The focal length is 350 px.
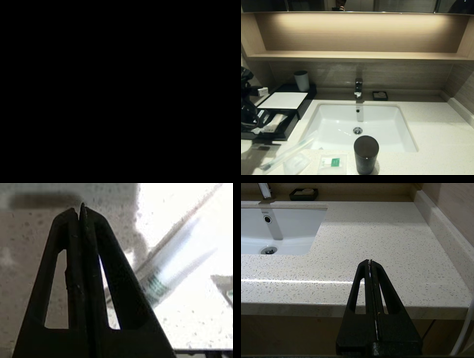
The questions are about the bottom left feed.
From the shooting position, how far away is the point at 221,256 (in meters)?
0.255

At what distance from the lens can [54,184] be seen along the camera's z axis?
0.722 feet

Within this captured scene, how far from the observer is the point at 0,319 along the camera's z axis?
259mm

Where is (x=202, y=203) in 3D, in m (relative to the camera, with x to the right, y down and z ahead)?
(0.054, -0.044, 0.237)

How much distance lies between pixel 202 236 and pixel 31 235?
0.376 ft

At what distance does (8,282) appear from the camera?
24.6 centimetres

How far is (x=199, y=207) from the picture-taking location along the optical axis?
23.8 cm

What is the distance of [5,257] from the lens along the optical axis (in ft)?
0.780

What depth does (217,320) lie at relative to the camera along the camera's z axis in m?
0.278

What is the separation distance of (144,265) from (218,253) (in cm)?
5.0

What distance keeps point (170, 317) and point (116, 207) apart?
94mm

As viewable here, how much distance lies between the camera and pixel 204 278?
0.262 meters

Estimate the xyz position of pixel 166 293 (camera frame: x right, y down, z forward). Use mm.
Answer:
(33, 15, 258)

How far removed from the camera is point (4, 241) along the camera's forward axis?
0.233 m

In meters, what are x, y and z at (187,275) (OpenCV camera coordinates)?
(0.048, 0.003, 0.258)
